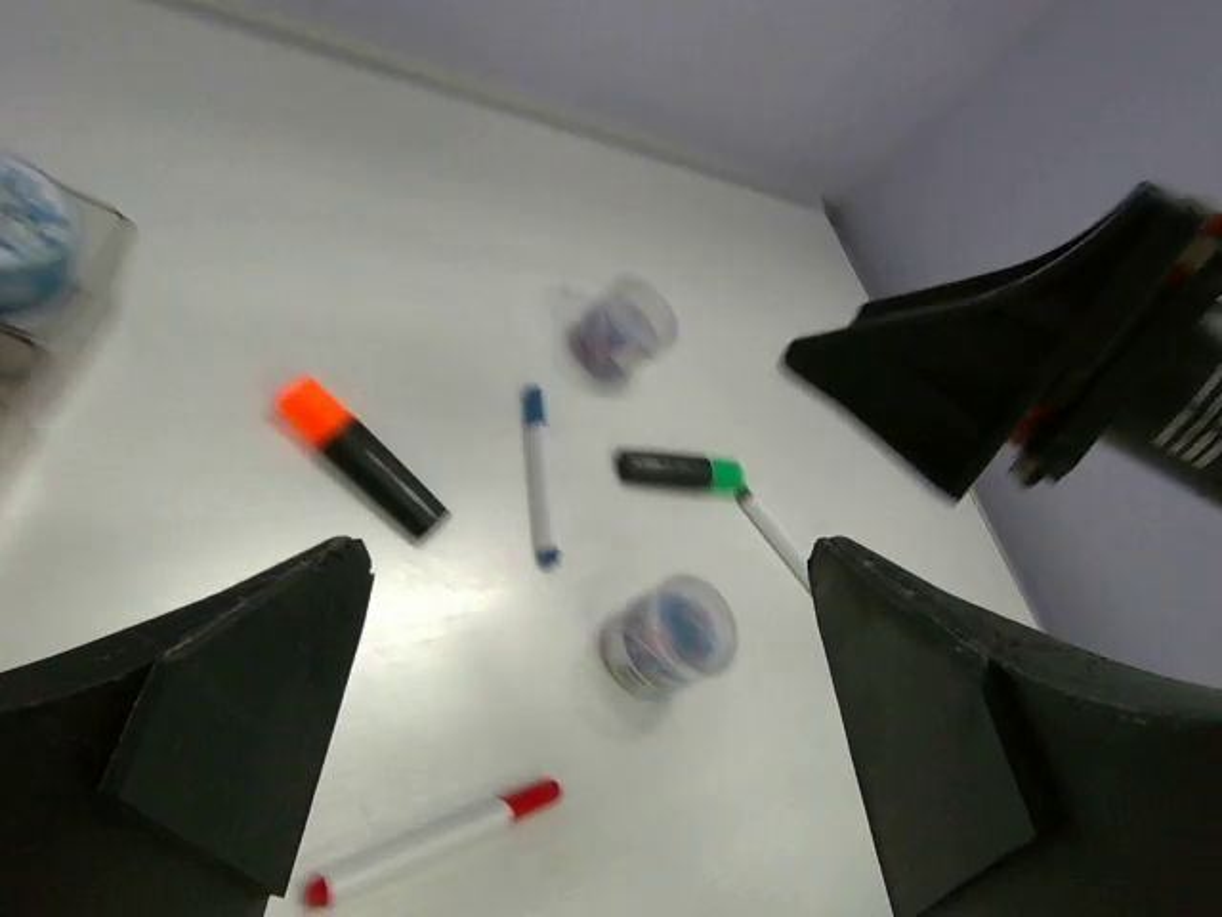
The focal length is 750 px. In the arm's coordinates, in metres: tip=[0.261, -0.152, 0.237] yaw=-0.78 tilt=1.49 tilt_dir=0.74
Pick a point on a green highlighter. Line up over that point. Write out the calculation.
Green highlighter: pixel (655, 469)
Spot straight below the gripper: (302, 766)
Error right in the picture ≈ 0.178 m
Error up in the picture ≈ 0.204 m
Picture right, in the arm's axes = (cos(yaw), sin(yaw)) = (cos(-0.78), sin(-0.78)) = (0.711, -0.703)
Picture up, in the arm's axes = (-sin(yaw), cos(yaw)) = (0.703, 0.711)
Move = error right * picture right + error up * picture up = 0.178 * (0.711, -0.703) + 0.204 * (0.703, 0.711) = (0.270, 0.020) m
Target = tip + move = (0.261, -0.152) + (0.270, 0.020) = (0.531, -0.132) m
Distance to move = sqrt(0.270^2 + 0.020^2) = 0.271 m
Lined up already (within 0.02 m)? 0.271 >= 0.02, so no
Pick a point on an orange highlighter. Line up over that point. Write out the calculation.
Orange highlighter: pixel (308, 405)
Spot straight below the gripper: (302, 766)
Error right in the picture ≈ -0.038 m
Error up in the picture ≈ 0.164 m
Picture right, in the arm's axes = (cos(yaw), sin(yaw)) = (cos(-0.78), sin(-0.78)) = (0.711, -0.703)
Picture up, in the arm's axes = (-sin(yaw), cos(yaw)) = (0.703, 0.711)
Move = error right * picture right + error up * picture up = -0.038 * (0.711, -0.703) + 0.164 * (0.703, 0.711) = (0.088, 0.143) m
Target = tip + move = (0.261, -0.152) + (0.088, 0.143) = (0.349, -0.009) m
Distance to move = sqrt(0.088^2 + 0.143^2) = 0.168 m
Lined up already (within 0.02 m)? 0.168 >= 0.02, so no
